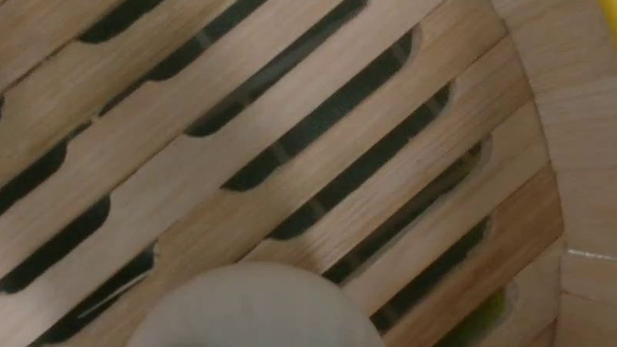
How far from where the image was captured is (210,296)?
4.92 inches

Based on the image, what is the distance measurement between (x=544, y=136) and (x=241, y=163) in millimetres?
68

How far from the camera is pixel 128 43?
0.152 meters

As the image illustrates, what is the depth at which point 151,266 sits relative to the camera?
151 mm

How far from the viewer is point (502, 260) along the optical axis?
16.2 cm

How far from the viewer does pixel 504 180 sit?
0.538ft

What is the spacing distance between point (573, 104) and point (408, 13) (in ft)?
0.135

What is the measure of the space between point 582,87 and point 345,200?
0.054 m

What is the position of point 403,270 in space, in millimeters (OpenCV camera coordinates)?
(21, 22, 160)

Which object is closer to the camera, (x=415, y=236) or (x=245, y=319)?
(x=245, y=319)

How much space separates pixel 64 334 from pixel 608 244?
0.380ft

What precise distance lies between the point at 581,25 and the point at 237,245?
8.3 cm

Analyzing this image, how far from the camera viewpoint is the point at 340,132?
0.530ft

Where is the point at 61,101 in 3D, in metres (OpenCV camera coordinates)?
(-0.053, -0.015, 0.149)

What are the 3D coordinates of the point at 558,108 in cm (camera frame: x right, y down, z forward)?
(5.3, -1.4, 15.5)

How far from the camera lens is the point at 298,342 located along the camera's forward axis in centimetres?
11.9

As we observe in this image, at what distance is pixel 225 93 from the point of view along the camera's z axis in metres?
0.156

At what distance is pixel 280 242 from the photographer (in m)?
0.157

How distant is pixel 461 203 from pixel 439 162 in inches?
0.42

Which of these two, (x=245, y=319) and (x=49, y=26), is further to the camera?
(x=49, y=26)
